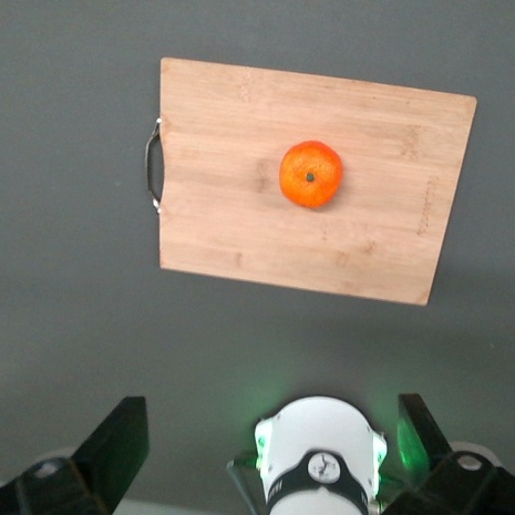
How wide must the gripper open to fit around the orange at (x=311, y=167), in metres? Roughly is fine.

roughly 0.06 m

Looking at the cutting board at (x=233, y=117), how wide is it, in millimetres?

roughly 323 mm

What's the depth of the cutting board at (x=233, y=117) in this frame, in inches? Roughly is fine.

roughly 18 in

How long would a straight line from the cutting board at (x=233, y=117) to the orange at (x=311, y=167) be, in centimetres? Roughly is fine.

roughly 11 cm

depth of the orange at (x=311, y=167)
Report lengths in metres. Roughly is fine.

roughly 0.42 m

